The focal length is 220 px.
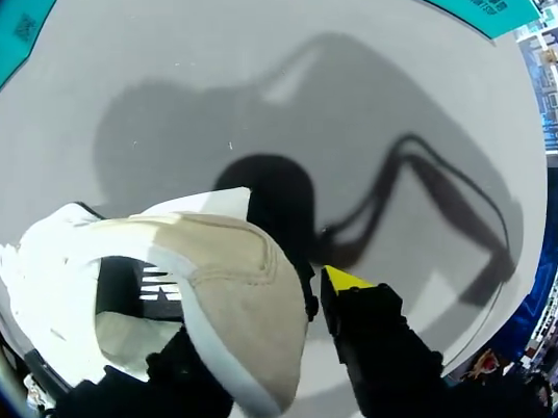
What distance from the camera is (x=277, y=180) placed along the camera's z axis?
0.150 metres

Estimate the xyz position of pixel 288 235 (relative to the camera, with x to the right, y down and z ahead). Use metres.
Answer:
(0.007, 0.019, 0.156)

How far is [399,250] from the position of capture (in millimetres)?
168

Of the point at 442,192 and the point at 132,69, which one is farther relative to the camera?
the point at 442,192

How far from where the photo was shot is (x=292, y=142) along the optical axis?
0.147 metres

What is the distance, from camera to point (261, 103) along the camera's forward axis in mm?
141

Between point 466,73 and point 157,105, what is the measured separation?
33.3 cm

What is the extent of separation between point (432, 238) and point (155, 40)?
30.7cm

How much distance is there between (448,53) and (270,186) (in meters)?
0.258

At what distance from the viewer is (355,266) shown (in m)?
0.165

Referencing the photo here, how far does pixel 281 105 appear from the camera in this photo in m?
0.143

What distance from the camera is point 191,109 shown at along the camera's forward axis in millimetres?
136

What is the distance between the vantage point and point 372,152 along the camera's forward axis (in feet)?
0.506

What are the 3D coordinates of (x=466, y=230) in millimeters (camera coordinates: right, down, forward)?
(206, 30, 178)

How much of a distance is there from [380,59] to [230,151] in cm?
15.0

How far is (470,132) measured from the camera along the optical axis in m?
0.164

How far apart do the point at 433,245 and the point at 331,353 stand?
5.60 inches

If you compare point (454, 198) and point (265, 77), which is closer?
point (265, 77)

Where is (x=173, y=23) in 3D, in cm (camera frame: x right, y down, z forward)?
(-9.5, -15.3, 12.1)

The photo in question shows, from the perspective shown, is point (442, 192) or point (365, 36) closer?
point (365, 36)

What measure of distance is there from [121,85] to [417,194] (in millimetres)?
269
